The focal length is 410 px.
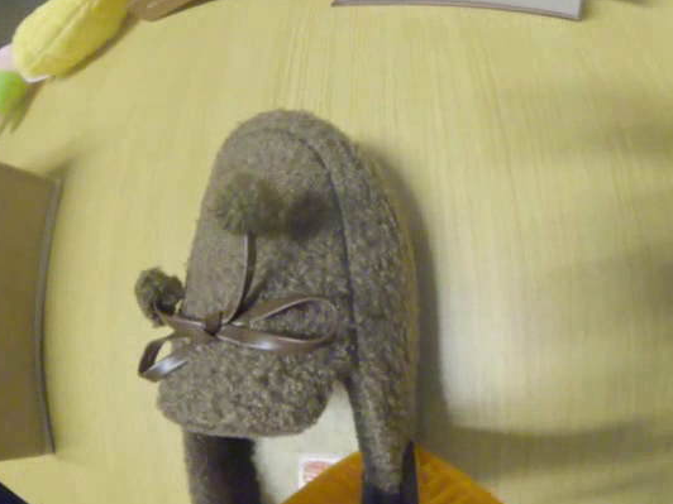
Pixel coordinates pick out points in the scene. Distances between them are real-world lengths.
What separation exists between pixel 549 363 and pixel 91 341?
0.28 m

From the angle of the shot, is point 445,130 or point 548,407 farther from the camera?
point 445,130

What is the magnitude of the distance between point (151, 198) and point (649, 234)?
0.936 feet

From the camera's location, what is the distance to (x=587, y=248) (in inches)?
6.19

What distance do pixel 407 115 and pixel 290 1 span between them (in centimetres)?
19.3

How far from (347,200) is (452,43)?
160mm

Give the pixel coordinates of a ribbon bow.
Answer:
(232, 329)

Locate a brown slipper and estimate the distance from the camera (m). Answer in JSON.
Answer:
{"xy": [289, 312], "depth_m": 0.128}

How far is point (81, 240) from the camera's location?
27.7cm

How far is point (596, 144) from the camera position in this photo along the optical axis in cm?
17.0

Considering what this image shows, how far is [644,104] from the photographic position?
16.7 centimetres

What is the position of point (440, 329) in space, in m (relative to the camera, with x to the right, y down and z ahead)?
(0.044, 0.037, 0.168)

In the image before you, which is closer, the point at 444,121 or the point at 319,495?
the point at 319,495

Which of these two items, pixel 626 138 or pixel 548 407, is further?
pixel 626 138

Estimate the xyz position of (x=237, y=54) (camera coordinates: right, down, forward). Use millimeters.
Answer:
(-81, -173, 278)

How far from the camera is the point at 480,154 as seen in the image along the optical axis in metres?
0.19

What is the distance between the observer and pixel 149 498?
0.20 meters

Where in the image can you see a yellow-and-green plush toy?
(55, 41)

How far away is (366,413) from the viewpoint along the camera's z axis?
115 millimetres

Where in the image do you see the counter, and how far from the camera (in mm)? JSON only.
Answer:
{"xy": [655, 205], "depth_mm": 151}

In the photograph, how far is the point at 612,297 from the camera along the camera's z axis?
14.7 cm
